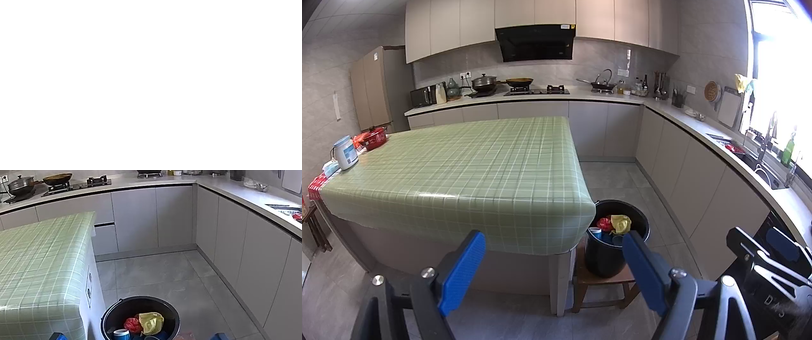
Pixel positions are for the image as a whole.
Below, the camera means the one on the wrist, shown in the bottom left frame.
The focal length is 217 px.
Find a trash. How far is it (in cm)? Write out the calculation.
Location: (146, 322)
Opposite edges: (150, 312), (153, 335)
Size in pixels = sqrt((153 - 150)^2 + (335 - 312)^2) = 23 px
Physical size ≈ 8.0 cm
Depth = focal length * physical size / size in pixels = 217 * 8.0 / 23 = 75.5 cm
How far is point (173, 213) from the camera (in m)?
2.05
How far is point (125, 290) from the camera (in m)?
1.81
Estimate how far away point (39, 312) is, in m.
0.40
